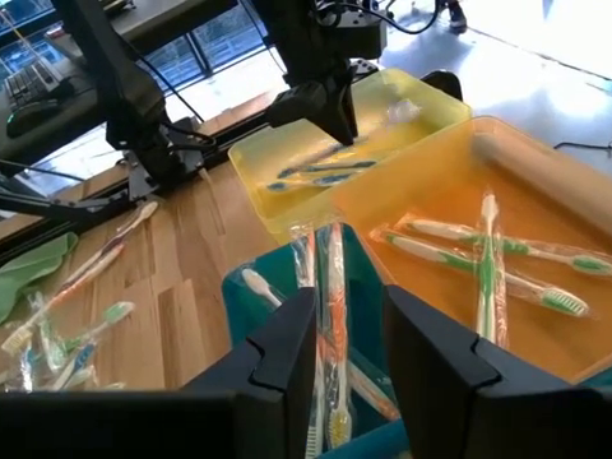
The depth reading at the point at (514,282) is 33.7 centimetres.
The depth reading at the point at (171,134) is 68.5 centimetres.
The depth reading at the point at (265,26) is 40.0 centimetres.
